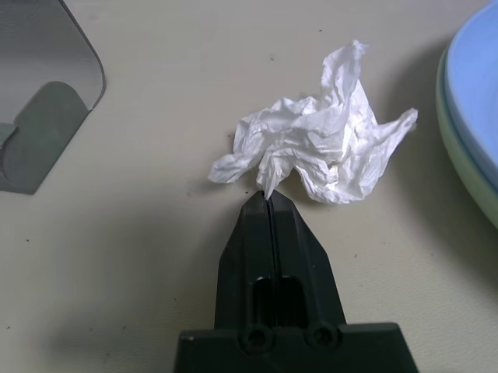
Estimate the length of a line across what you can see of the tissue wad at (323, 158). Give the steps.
True size ≈ 4.9 cm
Edges: (277, 100), (357, 200)
Size in the image = √((357 - 277)² + (200 - 100)²) = 128 px
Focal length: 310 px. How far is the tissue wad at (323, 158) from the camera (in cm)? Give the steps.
Depth = focal length × true size / size in the image = 310 × 4.9 / 128 = 11.9 cm
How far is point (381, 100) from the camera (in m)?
0.160
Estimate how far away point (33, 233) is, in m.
0.126
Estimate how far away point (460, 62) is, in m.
0.144
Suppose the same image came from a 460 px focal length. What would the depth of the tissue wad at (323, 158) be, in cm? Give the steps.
Depth = focal length × true size / size in the image = 460 × 4.9 / 128 = 17.6 cm
